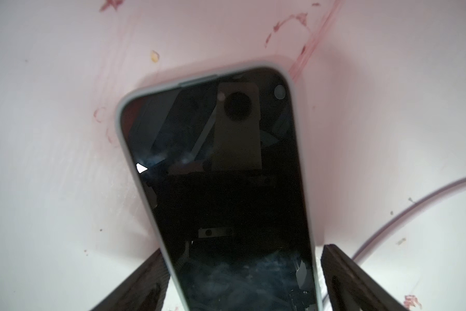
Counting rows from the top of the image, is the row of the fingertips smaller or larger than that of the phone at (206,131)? Larger.
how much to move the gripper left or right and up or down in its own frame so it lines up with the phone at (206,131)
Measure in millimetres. 19 mm to the left, 60 mm up.
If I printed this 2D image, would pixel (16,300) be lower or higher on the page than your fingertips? Lower.
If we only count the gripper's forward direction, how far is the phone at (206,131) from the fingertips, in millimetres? Roughly 16 mm.
